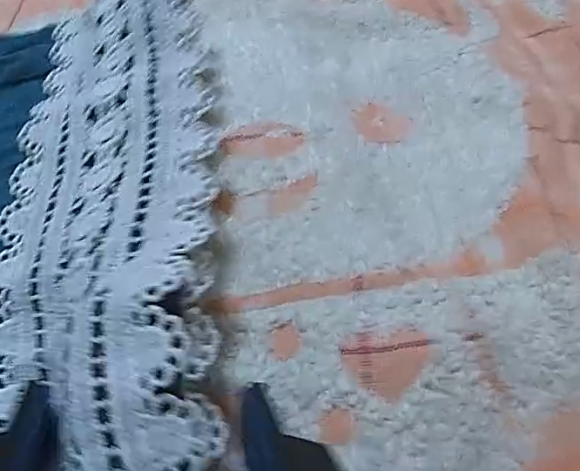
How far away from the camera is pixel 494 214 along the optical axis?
0.545 feet

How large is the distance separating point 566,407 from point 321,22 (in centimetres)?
19.0

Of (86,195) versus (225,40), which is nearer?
(86,195)

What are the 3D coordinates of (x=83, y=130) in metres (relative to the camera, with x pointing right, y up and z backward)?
(-0.067, 0.036, -0.166)

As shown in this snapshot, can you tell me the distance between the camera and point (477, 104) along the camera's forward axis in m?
0.20

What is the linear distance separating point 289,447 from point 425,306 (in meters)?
0.07

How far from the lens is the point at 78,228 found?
0.484 ft

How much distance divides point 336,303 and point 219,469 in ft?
0.18

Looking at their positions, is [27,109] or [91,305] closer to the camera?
[91,305]

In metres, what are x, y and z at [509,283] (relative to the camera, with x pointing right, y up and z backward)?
(0.066, -0.013, -0.150)

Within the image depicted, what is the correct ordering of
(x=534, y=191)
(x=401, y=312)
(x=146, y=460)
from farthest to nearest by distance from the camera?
(x=534, y=191), (x=401, y=312), (x=146, y=460)

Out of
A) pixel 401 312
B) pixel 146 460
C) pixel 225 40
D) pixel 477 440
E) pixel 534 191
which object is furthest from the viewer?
pixel 225 40

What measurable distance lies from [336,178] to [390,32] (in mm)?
101

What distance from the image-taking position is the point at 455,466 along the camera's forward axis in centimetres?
12.1

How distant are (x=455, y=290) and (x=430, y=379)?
1.11 inches

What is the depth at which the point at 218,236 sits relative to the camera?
0.16 m

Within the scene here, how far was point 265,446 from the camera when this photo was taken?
95 millimetres

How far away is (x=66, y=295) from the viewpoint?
5.24 inches

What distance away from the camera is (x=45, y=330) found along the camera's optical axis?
0.13 metres

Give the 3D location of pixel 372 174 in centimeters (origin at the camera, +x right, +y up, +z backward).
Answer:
(2.8, 2.0, -17.6)

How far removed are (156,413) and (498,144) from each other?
150 mm

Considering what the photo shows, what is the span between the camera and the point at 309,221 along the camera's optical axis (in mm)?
163

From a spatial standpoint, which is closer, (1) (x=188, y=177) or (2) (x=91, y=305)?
(2) (x=91, y=305)
